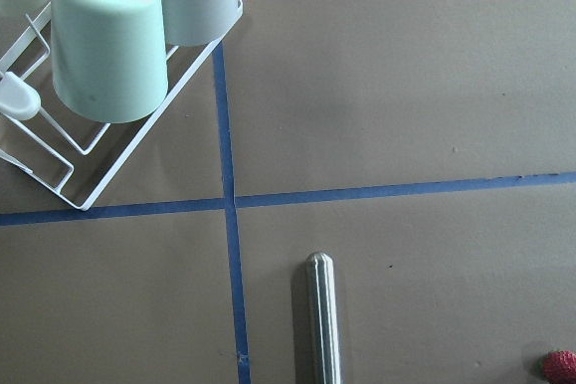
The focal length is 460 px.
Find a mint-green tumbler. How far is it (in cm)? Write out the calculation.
Pixel: (108, 42)
Edges: (52, 61), (165, 61)
Apparent size = 165 - 52 = 113 px
Physical size: about 6.8 cm
Distance = focal length * physical size / apparent size = 460 * 6.8 / 113 = 27.7 cm
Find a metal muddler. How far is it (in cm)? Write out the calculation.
Pixel: (329, 383)
Edges: (314, 365), (340, 364)
Apparent size = sqrt((340 - 314)^2 + (365 - 364)^2) = 26 px
Physical size: about 2.1 cm
Distance = focal length * physical size / apparent size = 460 * 2.1 / 26 = 37.2 cm
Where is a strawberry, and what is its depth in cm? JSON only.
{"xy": [559, 363], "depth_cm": 38.7}
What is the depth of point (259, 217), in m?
0.40
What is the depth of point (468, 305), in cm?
40.7
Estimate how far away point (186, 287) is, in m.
0.39
